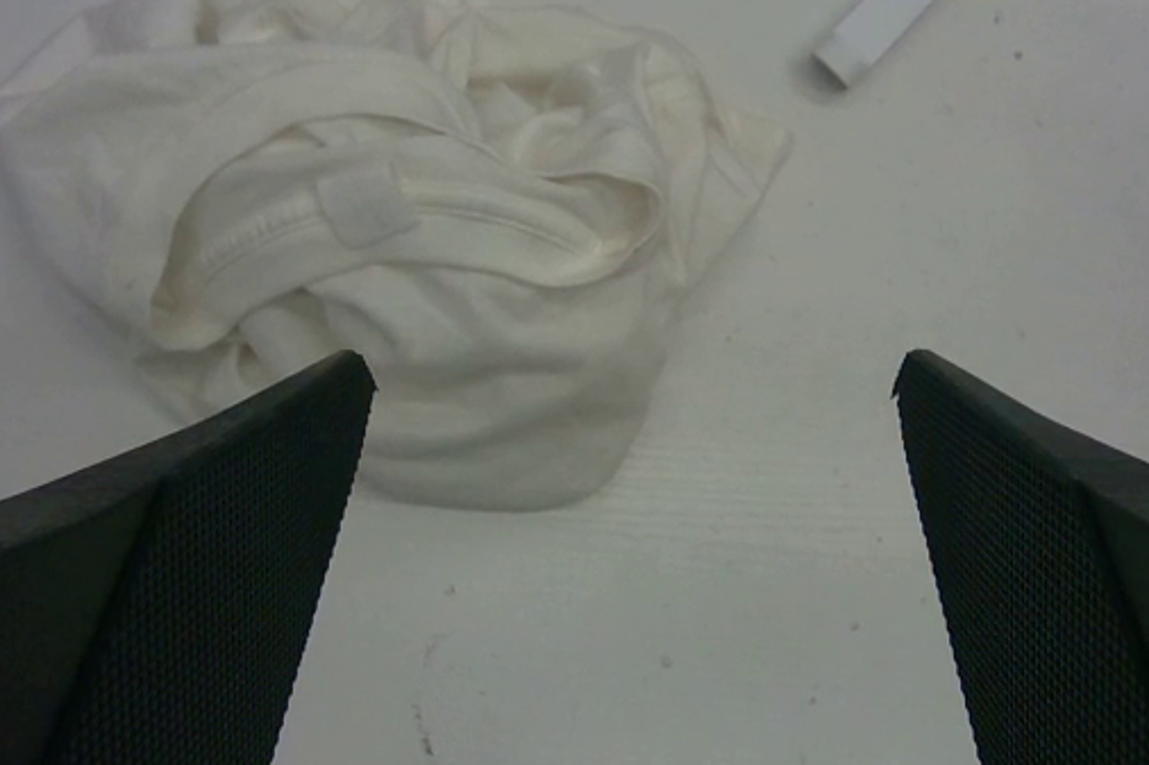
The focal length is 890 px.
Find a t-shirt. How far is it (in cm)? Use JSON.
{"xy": [384, 248], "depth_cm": 30.7}
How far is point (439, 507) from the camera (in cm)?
36.5
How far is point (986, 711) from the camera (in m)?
0.11
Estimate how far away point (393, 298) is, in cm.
31.0
